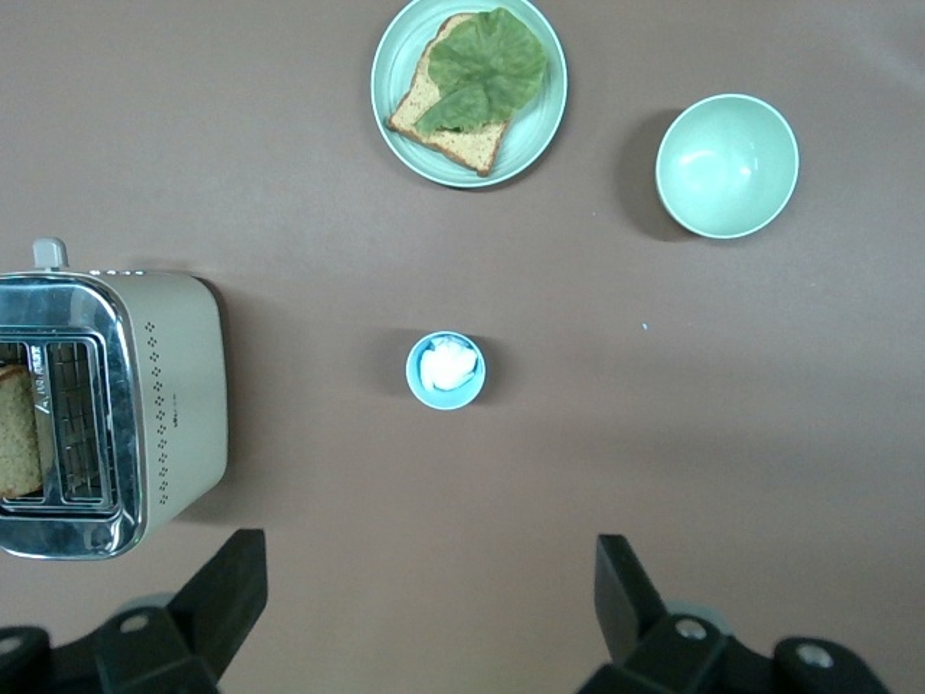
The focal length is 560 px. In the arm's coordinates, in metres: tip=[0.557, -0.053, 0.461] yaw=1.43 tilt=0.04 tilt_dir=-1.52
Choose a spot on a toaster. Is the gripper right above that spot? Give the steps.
Toaster: pixel (109, 414)
Spot straight below the gripper: (475, 373)
Gap right in the image ≈ -0.305 m
Gap up in the image ≈ -0.014 m
Image right, in the arm's axes = (cos(yaw), sin(yaw)) = (cos(1.43), sin(1.43)) = (0.140, 0.990)
Image up, in the arm's axes = (-sin(yaw), cos(yaw)) = (-0.990, 0.140)
Move = gap right * image right + gap up * image up = -0.305 * (0.140, 0.990) + (-0.014) * (-0.990, 0.140) = (-0.029, -0.304) m
New position = tip + move = (0.557, -0.053) + (-0.029, -0.304) = (0.528, -0.357) m
Distance to move = sqrt((-0.029)^2 + (-0.304)^2) = 0.305 m
Lined up (within 0.02 m)? 0.305 >= 0.02, so no
